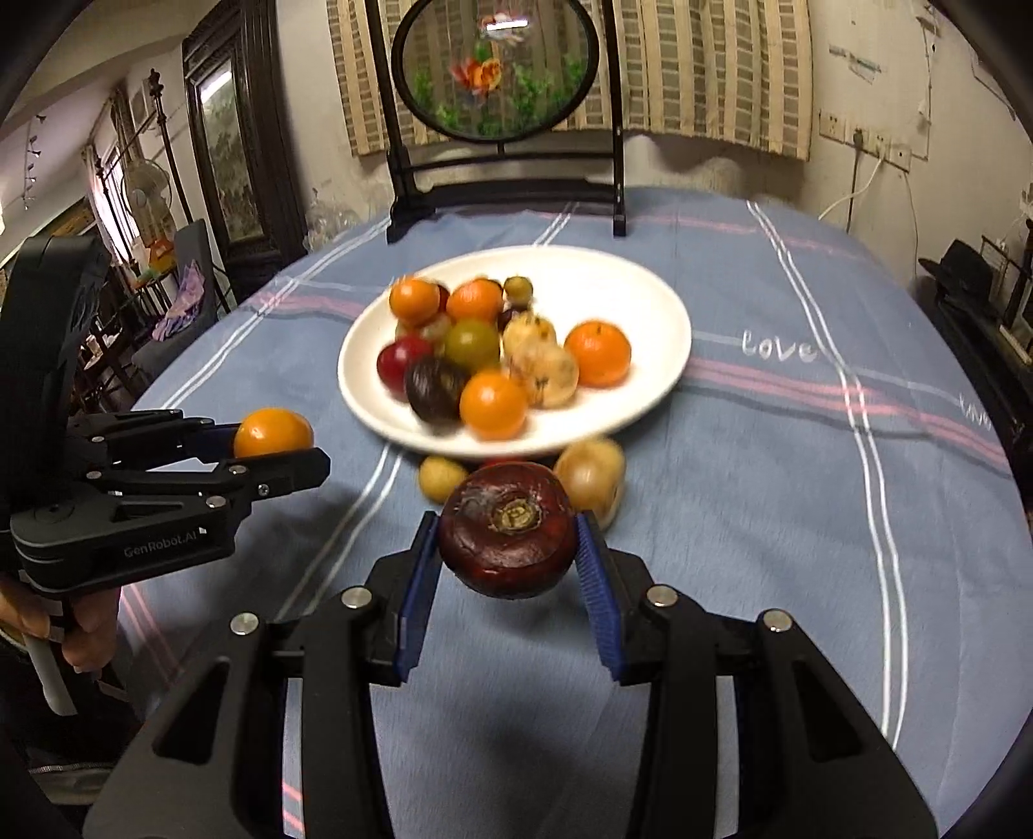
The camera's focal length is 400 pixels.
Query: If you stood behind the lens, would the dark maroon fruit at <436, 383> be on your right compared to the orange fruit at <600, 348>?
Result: no
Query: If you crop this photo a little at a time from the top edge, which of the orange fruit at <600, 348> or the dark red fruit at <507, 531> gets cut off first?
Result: the orange fruit
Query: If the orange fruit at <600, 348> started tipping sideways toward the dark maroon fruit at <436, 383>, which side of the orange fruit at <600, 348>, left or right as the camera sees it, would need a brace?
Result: left
